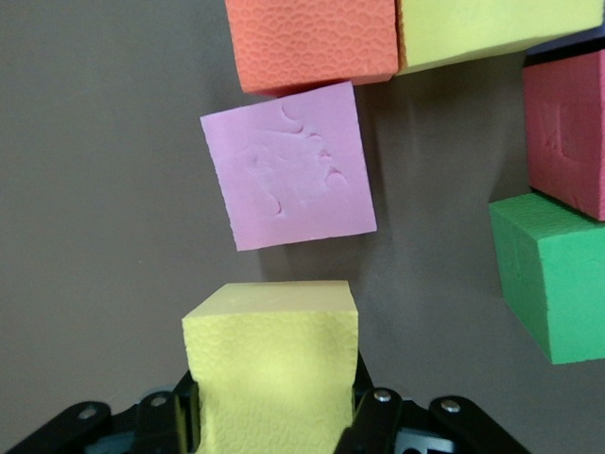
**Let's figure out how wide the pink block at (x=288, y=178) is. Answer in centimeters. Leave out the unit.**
6.1

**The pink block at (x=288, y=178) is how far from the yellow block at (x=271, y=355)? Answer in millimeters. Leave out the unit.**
70

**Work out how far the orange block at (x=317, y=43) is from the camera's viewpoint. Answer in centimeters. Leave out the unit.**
13.2

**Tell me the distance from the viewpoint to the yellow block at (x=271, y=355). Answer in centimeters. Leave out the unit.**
12.2

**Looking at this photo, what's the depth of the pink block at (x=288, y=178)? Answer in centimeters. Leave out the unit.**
15.2

